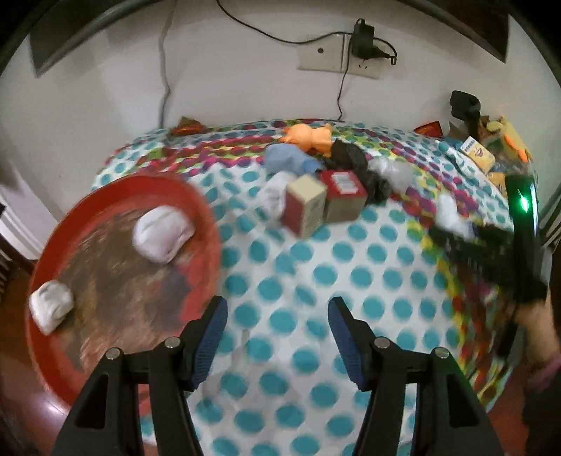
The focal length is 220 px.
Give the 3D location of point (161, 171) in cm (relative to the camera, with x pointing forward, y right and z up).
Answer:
(31.3, -19.5, 12.0)

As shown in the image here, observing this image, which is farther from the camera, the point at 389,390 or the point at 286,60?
the point at 286,60

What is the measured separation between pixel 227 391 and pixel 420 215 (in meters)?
0.31

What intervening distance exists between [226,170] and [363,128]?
0.997 feet

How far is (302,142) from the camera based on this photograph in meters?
0.30

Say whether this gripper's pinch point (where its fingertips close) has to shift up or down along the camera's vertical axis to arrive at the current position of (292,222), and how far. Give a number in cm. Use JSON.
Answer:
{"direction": "up", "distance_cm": 5.5}

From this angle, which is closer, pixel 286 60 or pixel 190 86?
pixel 286 60

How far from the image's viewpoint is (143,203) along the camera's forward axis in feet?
0.89

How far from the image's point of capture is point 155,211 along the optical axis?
0.658 feet

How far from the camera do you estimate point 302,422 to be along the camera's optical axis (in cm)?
13.0

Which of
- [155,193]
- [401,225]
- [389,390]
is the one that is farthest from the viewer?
[155,193]

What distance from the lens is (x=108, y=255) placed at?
223 millimetres

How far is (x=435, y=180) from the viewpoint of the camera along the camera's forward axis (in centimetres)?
29.5

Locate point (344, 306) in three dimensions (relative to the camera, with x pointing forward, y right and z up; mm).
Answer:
(101, 34, -32)

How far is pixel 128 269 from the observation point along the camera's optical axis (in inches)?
8.32

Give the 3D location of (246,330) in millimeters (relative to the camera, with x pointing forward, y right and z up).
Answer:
(178, -27, -79)

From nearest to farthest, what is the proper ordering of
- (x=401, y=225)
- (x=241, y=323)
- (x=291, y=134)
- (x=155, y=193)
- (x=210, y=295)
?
1. (x=210, y=295)
2. (x=241, y=323)
3. (x=401, y=225)
4. (x=155, y=193)
5. (x=291, y=134)

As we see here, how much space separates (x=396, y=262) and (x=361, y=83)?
1.178 feet

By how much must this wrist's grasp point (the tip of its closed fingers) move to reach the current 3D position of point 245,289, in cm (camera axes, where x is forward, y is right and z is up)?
(7.0, -3.0, -1.1)

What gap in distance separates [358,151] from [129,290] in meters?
0.35

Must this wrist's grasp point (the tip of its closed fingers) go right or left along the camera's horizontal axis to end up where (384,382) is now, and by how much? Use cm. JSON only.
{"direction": "right", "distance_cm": 3.5}

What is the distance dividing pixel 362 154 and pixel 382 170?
0.130ft

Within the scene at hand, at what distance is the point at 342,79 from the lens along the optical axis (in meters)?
0.32

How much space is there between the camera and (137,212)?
0.26 meters

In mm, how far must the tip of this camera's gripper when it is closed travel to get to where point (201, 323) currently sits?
55

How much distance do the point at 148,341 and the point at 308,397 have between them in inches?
6.17

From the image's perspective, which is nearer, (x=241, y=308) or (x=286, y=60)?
(x=241, y=308)
